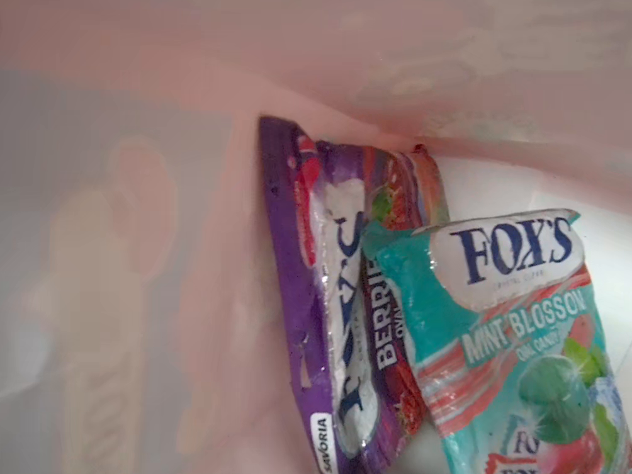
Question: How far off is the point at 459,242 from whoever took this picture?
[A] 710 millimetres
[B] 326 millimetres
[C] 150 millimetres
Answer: C

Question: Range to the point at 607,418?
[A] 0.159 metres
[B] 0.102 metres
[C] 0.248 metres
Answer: A

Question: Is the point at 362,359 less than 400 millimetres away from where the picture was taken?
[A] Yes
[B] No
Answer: A

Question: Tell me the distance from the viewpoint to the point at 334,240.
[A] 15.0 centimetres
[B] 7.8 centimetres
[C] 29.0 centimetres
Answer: A

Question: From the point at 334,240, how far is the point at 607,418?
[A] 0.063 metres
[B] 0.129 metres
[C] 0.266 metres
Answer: B

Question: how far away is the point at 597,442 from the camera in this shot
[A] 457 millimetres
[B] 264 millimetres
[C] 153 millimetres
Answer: C

